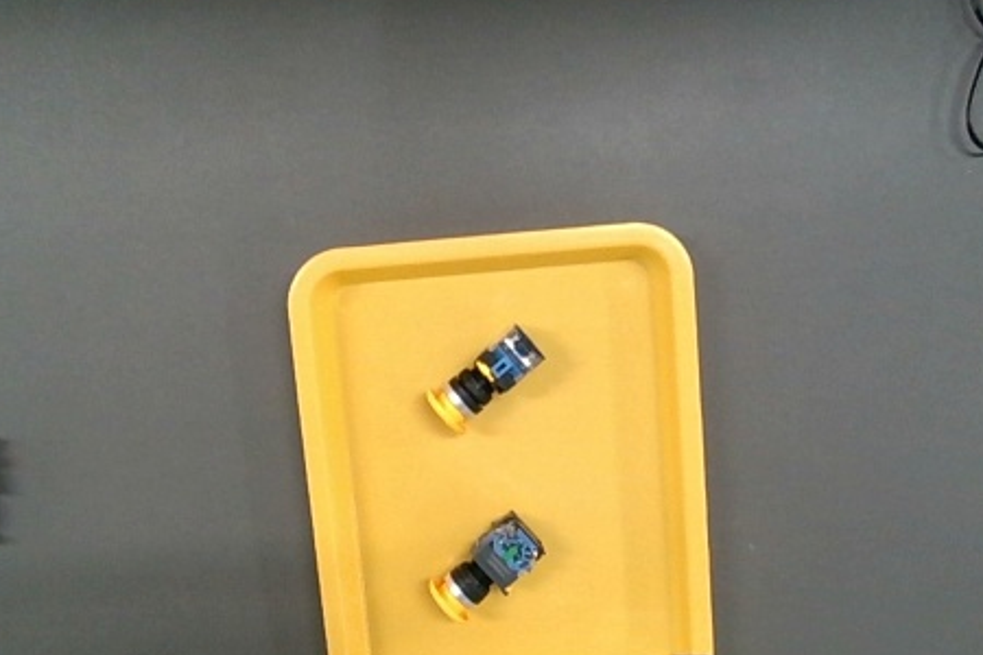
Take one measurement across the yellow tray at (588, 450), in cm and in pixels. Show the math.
Physical size: about 26.4 cm
Opposite edges: (311, 492), (701, 462)
Size in the image = sqrt((701 - 311)^2 + (492 - 462)^2) = 391 px
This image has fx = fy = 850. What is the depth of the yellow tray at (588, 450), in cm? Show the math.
Depth = focal length * physical size / size in the image = 850 * 26.4 / 391 = 57.4 cm
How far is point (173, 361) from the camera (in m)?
0.596
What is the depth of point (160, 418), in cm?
60.1
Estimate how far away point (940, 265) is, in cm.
56.6
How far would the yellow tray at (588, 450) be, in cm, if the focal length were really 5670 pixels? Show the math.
Depth = focal length * physical size / size in the image = 5670 * 26.4 / 391 = 382.8 cm
